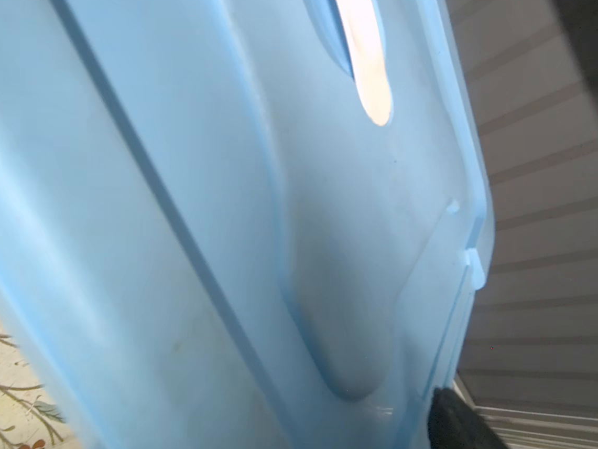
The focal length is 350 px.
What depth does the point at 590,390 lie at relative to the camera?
47.0 centimetres

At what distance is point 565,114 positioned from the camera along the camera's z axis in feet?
1.111

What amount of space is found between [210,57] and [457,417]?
90 millimetres

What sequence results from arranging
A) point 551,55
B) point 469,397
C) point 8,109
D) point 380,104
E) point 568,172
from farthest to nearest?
1. point 469,397
2. point 568,172
3. point 551,55
4. point 380,104
5. point 8,109

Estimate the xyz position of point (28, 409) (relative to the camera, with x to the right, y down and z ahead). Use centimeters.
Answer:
(-16.5, 10.5, 22.3)

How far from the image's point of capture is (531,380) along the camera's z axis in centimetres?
51.6

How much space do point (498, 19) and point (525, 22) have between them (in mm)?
24

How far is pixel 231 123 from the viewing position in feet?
0.226

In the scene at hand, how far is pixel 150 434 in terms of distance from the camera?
53 millimetres

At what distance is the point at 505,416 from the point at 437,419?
0.609 metres

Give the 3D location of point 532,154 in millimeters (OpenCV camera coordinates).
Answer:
(251, -71, 373)

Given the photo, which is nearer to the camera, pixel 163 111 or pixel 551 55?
pixel 163 111

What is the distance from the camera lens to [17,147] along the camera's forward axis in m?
0.045

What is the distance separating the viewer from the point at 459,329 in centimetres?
14.8

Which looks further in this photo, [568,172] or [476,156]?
[568,172]

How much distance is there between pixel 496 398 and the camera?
570 mm

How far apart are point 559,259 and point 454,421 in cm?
42.3

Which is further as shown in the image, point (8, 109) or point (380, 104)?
point (380, 104)

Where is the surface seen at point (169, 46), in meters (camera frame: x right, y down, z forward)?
(-0.022, -0.029, 0.060)

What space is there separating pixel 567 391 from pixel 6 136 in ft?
2.107

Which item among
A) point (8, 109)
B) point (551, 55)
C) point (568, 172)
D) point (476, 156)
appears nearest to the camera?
point (8, 109)

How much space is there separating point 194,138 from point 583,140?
414mm

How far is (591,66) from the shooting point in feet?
1.018
